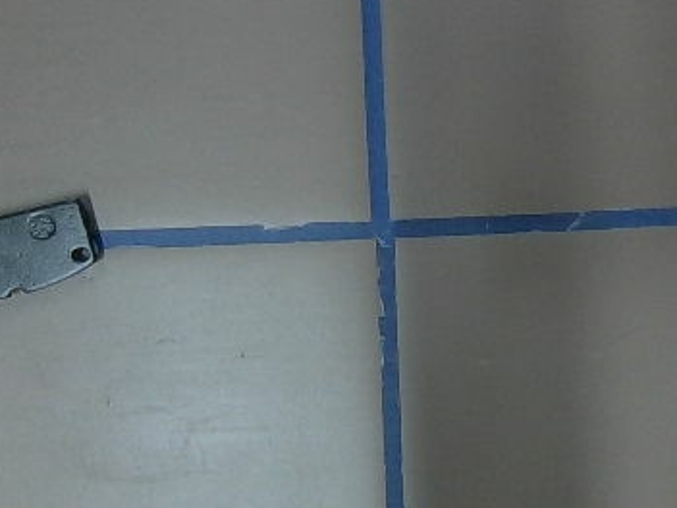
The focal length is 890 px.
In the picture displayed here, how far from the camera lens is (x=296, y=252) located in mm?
480

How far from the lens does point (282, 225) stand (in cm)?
47.9

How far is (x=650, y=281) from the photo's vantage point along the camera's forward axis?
0.473 m

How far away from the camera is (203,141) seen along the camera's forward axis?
478mm

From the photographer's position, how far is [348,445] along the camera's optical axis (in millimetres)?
484

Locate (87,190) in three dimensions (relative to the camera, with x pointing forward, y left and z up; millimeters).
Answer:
(482, 130, 33)

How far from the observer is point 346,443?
0.484 m

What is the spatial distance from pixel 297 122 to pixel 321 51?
0.038m

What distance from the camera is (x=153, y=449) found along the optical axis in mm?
489

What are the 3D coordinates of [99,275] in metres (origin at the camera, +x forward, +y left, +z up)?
(0.484, 0.126, -0.012)

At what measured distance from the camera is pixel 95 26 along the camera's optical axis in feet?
1.566

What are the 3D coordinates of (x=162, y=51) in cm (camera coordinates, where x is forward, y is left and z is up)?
(47.7, 8.9, 10.4)

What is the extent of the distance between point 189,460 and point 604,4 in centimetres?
32.7

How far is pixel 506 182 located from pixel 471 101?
46mm

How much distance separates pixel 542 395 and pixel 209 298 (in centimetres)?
18.8

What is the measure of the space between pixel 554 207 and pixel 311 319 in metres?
0.143

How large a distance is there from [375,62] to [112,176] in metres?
0.149

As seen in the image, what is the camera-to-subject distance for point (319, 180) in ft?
1.565
